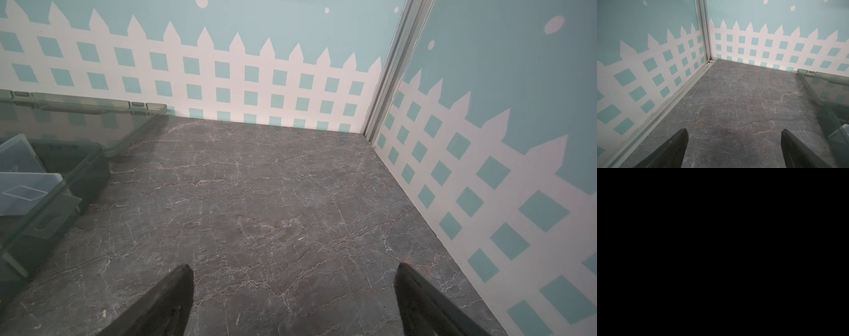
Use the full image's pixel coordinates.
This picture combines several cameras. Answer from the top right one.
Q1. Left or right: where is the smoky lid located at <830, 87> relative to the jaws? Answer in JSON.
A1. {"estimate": "right"}

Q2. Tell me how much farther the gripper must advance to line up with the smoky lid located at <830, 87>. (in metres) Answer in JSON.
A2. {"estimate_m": 0.23}

